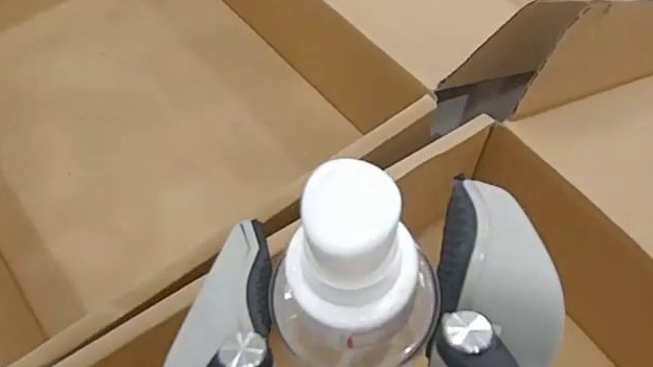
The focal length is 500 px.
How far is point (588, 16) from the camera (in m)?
0.21
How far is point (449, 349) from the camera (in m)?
0.09
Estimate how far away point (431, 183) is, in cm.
23.5
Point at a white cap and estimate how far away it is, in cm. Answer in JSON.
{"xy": [340, 253], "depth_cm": 8.4}
